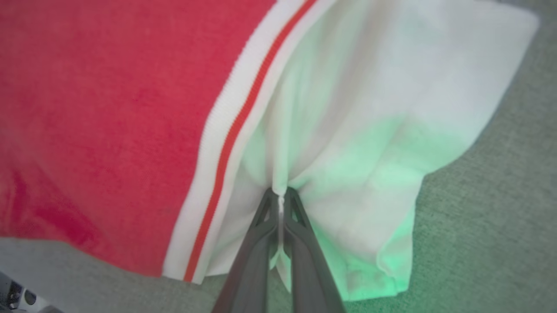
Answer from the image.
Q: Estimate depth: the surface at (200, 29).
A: 78 mm.
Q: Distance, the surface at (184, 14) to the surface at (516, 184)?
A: 145 mm.
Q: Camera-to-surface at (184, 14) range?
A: 77 mm.
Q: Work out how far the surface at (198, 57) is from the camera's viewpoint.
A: 79 mm.
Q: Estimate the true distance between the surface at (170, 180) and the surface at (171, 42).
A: 52 mm.
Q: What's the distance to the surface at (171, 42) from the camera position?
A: 79 mm.
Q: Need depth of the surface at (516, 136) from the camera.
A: 80 mm.
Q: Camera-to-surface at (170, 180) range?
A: 84 mm.
